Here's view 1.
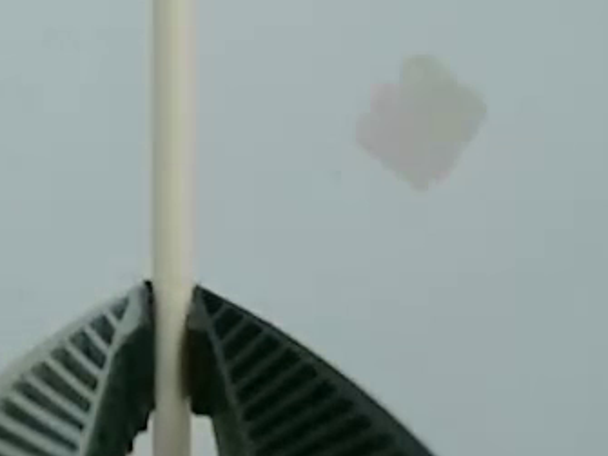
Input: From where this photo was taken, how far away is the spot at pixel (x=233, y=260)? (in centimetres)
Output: 39.5
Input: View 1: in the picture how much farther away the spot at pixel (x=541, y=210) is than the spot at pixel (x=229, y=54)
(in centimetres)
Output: 8.1
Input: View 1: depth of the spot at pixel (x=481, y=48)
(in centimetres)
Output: 40.4
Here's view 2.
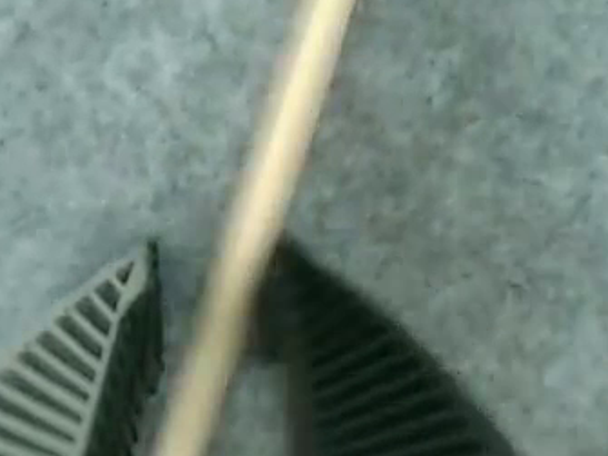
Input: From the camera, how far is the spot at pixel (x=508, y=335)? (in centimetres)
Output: 14.3
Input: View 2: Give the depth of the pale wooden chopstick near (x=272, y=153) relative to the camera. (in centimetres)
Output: 11.9
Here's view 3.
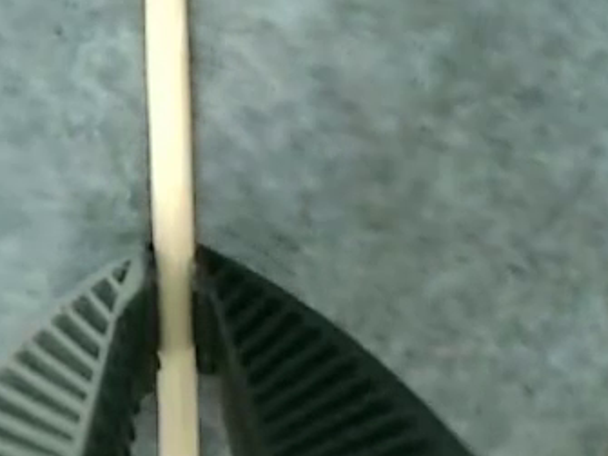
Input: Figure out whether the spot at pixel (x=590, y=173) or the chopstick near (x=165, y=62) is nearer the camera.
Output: chopstick near (x=165, y=62)
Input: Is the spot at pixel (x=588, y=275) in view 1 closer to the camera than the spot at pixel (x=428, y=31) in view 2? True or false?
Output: false
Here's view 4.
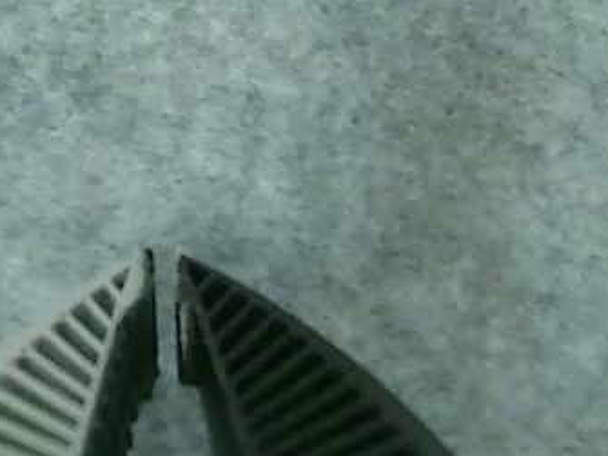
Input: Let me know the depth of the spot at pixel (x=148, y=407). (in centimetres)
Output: 13.6
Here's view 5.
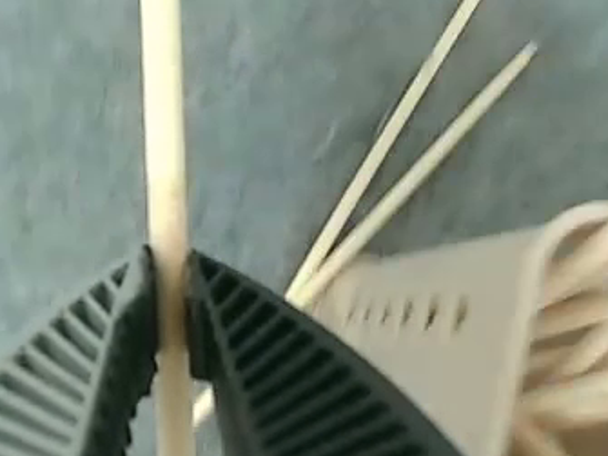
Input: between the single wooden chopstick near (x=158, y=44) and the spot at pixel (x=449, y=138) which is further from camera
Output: spot at pixel (x=449, y=138)
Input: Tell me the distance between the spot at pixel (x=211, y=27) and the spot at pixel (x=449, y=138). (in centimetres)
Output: 10.3
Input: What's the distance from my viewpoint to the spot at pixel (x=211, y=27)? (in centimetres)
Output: 31.1
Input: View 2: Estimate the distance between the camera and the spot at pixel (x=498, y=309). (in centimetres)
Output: 14.1
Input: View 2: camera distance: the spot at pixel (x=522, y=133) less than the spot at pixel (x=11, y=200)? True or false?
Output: false
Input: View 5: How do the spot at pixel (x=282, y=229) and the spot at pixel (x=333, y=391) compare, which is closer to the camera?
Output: spot at pixel (x=333, y=391)
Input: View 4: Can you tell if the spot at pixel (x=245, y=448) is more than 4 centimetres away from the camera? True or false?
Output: true
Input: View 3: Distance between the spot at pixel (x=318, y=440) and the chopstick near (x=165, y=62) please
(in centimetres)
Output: 5.4
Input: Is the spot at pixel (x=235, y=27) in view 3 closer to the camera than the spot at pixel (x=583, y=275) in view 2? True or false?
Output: true
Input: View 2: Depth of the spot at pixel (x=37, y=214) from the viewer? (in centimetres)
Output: 11.1
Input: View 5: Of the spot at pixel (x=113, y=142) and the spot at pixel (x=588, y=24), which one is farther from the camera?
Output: spot at pixel (x=588, y=24)
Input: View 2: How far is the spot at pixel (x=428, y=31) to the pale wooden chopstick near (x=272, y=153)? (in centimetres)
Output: 3.1
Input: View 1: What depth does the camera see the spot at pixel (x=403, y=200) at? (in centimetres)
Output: 41.6
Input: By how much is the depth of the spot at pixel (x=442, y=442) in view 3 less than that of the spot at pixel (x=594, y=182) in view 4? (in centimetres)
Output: 7.4
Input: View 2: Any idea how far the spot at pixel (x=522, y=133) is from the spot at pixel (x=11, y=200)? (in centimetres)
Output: 8.0
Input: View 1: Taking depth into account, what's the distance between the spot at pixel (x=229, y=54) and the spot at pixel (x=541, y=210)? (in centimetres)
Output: 19.1
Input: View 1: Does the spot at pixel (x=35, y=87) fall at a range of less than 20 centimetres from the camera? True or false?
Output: false
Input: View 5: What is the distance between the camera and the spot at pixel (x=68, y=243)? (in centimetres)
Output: 29.0
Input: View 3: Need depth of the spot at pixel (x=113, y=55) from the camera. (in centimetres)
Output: 10.9
